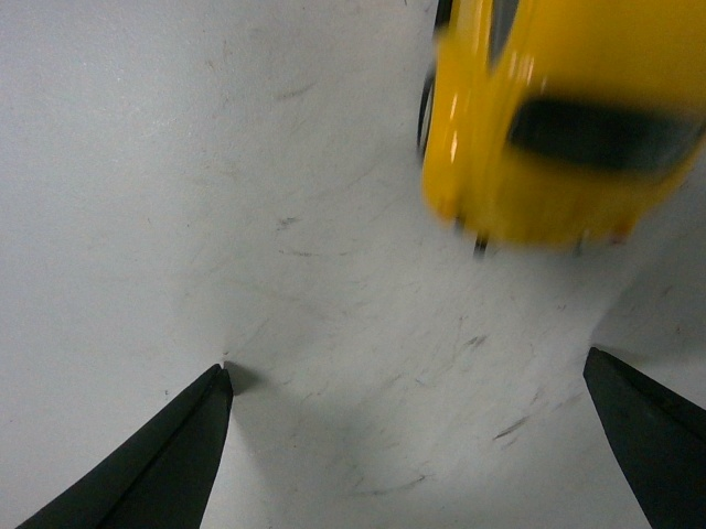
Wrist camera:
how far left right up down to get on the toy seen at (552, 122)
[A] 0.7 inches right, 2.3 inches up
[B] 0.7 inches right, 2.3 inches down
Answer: A
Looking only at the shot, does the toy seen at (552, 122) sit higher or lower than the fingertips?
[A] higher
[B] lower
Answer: A
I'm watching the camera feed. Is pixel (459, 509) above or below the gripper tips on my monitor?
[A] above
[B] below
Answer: B
